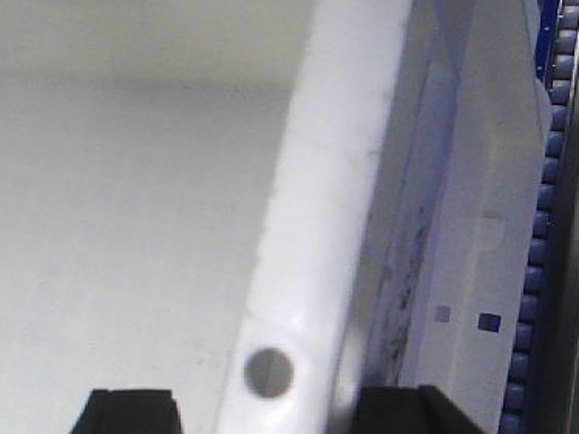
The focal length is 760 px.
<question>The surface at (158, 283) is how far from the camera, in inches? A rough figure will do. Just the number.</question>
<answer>14</answer>
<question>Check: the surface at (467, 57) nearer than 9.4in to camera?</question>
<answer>Yes</answer>
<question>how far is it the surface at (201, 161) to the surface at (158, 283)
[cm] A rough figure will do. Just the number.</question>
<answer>6</answer>
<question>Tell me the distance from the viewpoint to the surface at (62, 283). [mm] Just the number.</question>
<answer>381</answer>
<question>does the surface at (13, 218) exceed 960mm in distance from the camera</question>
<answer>No</answer>
